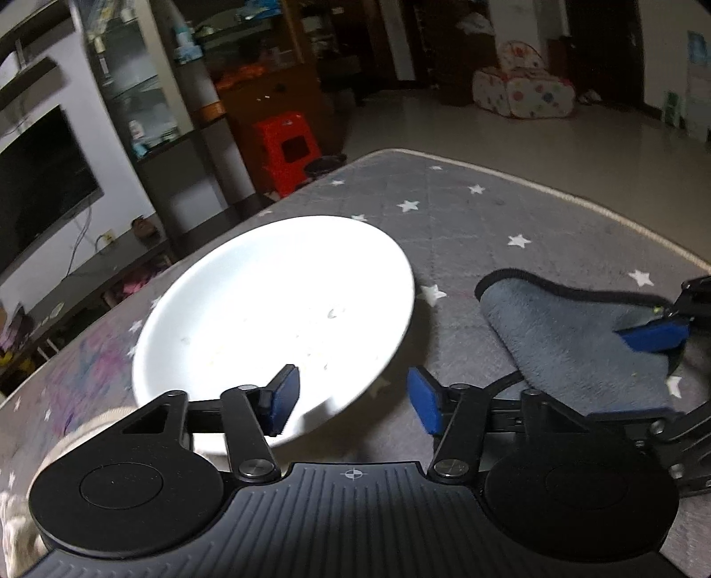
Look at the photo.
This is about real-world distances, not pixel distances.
What is the distance between the spot at (450,99) and the spot at (216,104), measured point to point? A rough figure will do.
Answer:
The spot at (450,99) and the spot at (216,104) sit about 2.7m from each other.
What is the distance between the spot at (99,426) and the spot at (119,95), measured point to point? A rough figure will do.
Answer:
The spot at (99,426) and the spot at (119,95) sit about 1.9m from each other.
What is the distance between the spot at (444,467) and the spot at (293,100), measured point to point? A rough figure will do.
Answer:
The spot at (444,467) and the spot at (293,100) sit about 2.5m from each other.
Range to the spot at (216,104)? A rough figure will do.
Answer:
In camera coordinates, the spot at (216,104) has a depth of 1.6m.
please estimate depth for the spot at (306,383)
A rough figure will do.
Answer:
In camera coordinates, the spot at (306,383) has a depth of 0.2m.
